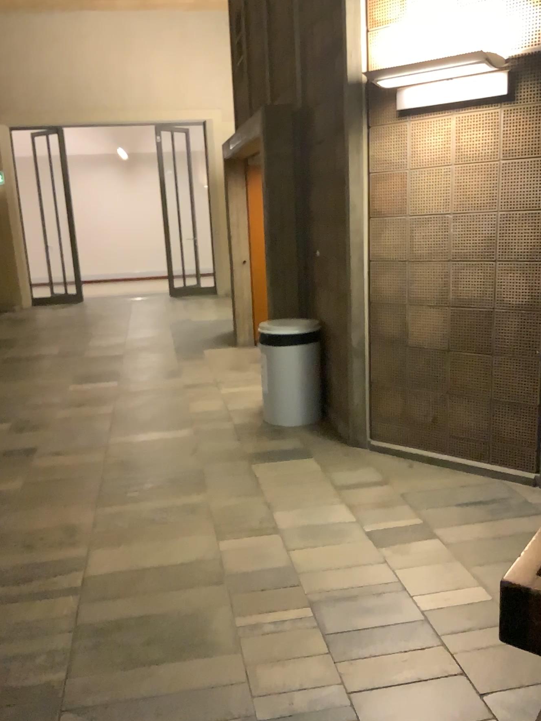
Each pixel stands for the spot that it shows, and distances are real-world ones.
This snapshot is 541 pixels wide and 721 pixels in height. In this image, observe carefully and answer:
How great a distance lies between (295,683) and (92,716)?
2.12ft

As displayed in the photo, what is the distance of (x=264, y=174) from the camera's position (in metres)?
4.98

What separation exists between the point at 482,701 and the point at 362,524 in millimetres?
1246

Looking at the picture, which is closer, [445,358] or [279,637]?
[279,637]

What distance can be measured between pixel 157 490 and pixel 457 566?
5.57 ft

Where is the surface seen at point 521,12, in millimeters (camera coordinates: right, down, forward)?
(1200, -1661, 3134)

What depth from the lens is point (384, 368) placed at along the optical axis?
4036mm

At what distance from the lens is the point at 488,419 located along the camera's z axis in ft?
12.1

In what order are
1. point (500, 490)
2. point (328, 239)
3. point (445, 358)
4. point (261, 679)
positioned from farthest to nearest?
point (328, 239) → point (445, 358) → point (500, 490) → point (261, 679)

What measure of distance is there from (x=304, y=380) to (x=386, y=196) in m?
1.47

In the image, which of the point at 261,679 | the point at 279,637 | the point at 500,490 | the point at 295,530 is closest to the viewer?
the point at 261,679

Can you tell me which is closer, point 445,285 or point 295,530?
point 295,530

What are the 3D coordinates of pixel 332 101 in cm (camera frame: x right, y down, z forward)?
(40, -167, 423)

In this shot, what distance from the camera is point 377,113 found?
3.70 metres

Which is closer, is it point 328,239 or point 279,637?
point 279,637

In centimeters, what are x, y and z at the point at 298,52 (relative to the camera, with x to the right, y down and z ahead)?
(19, -215, 458)

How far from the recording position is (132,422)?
4.84 metres

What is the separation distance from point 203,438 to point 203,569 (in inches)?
66.7

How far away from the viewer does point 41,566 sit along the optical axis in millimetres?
2939

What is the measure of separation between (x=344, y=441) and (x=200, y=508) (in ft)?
4.21

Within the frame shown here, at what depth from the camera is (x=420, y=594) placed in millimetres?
2623

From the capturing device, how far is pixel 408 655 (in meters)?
2.27

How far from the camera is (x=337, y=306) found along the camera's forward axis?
447 centimetres
